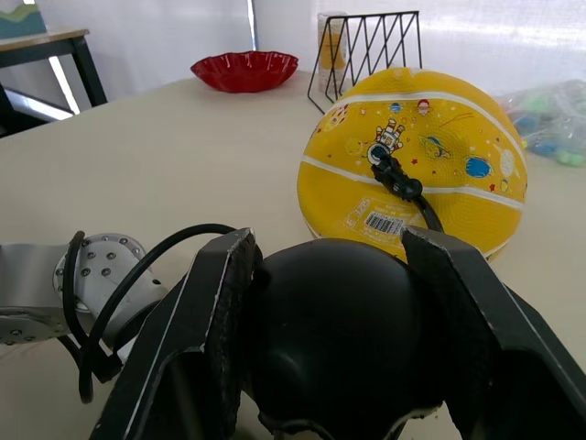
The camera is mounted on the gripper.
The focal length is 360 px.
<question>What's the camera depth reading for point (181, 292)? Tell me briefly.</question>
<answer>The estimated depth of point (181, 292) from the camera is 68mm.</answer>
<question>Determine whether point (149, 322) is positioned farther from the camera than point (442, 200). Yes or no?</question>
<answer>No.</answer>
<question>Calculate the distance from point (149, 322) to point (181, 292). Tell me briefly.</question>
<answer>Point (149, 322) and point (181, 292) are 7mm apart.</answer>
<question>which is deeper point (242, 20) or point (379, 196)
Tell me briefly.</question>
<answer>Out of point (242, 20) and point (379, 196), the one further from the camera is point (242, 20).</answer>
